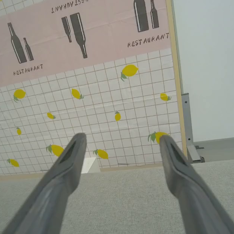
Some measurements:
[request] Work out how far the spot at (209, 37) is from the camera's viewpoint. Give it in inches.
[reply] Approx. 35.2 in.
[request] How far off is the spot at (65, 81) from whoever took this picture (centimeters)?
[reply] Approx. 90.7 cm.
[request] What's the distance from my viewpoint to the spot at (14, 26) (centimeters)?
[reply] Approx. 86.1 cm.
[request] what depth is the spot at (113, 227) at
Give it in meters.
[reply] Approx. 0.285 m.
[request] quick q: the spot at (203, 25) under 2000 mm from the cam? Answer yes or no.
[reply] Yes.
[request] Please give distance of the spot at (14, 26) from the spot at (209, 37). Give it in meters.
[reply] Approx. 0.926 m.
